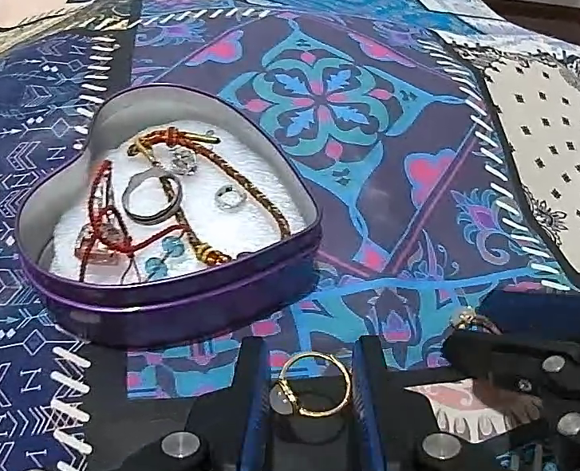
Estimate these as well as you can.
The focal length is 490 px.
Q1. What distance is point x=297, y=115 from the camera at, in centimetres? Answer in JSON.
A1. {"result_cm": 22.7}

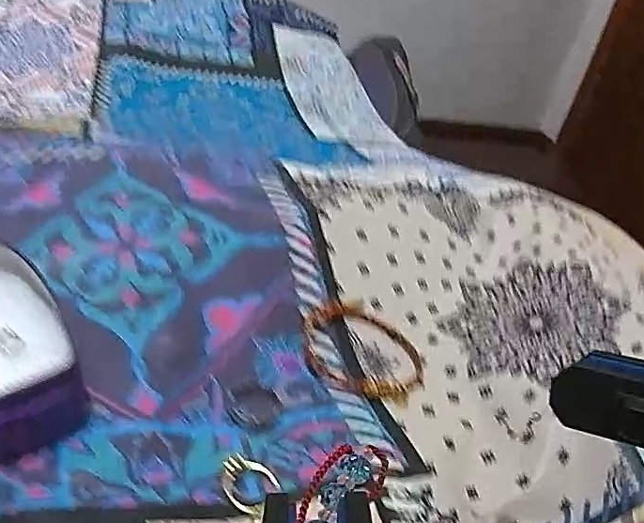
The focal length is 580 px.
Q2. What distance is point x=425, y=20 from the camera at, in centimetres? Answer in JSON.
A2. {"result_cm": 169.9}

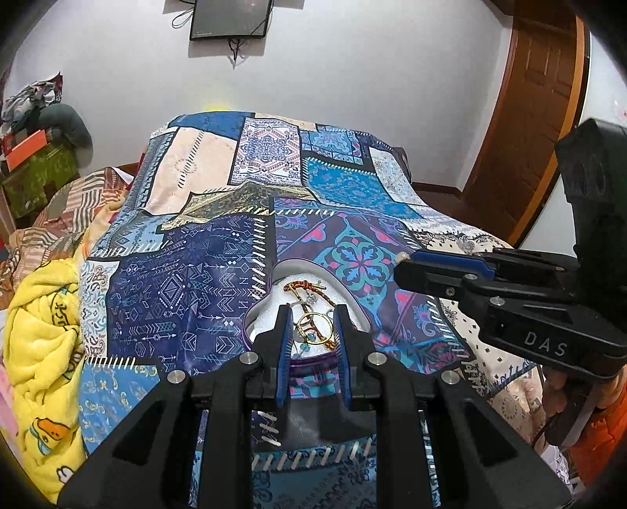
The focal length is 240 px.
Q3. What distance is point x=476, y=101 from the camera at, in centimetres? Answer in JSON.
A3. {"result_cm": 135.6}

